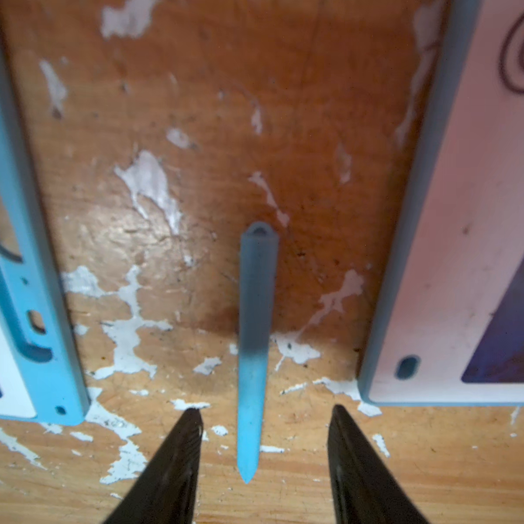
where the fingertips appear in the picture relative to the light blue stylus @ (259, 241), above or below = Below.
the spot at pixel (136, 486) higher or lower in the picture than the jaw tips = Lower.
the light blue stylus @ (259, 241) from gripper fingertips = 6 centimetres.
